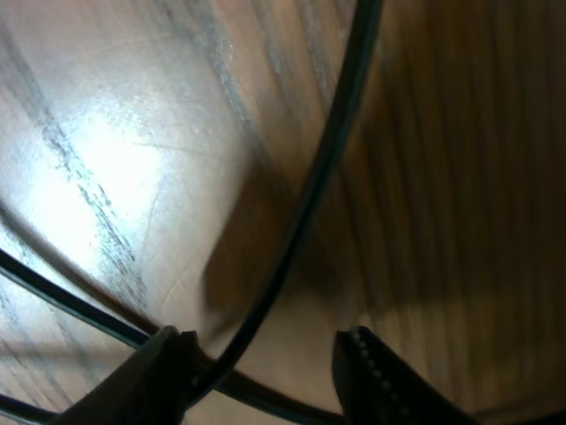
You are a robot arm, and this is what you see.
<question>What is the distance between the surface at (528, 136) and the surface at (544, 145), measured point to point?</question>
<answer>5 mm.</answer>
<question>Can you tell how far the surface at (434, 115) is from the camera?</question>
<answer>90 mm.</answer>
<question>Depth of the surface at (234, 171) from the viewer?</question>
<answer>93 mm.</answer>
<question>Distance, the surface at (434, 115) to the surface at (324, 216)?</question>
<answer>35 mm.</answer>
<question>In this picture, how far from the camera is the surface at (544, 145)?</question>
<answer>94 mm.</answer>
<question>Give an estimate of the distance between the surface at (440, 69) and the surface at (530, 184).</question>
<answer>39 mm.</answer>
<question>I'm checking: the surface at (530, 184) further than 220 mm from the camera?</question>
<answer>No.</answer>
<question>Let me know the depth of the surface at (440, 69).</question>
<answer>87 mm.</answer>
